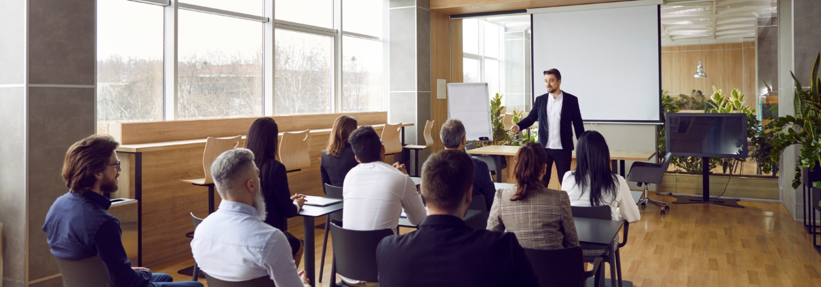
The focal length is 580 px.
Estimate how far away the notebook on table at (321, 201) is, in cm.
352.0
